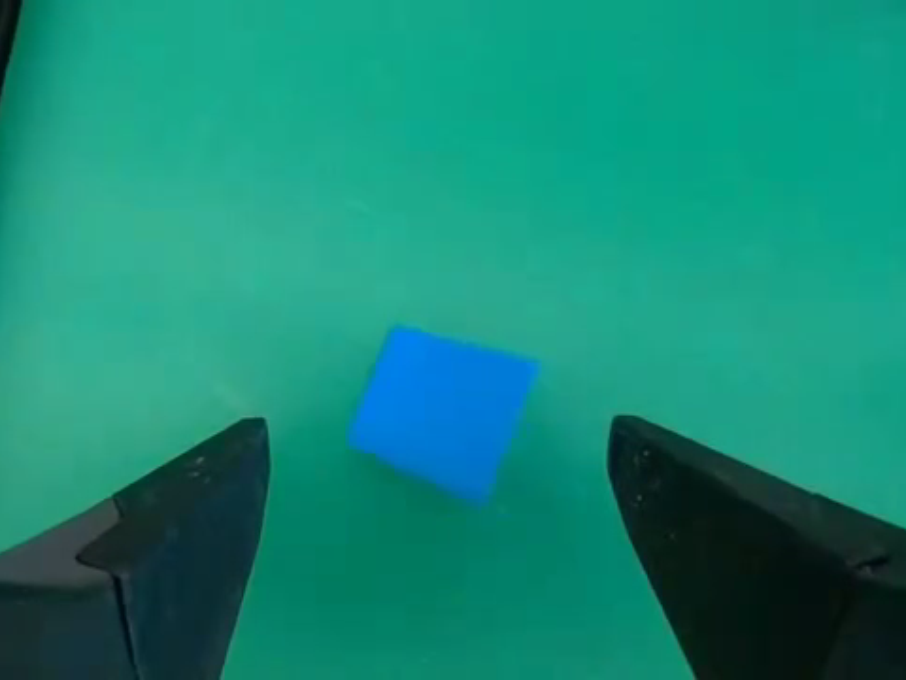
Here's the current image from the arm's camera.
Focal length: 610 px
you're the gripper. is the blue block less than 0.0092 m from your fingertips?
[A] Yes [B] No
[B] No
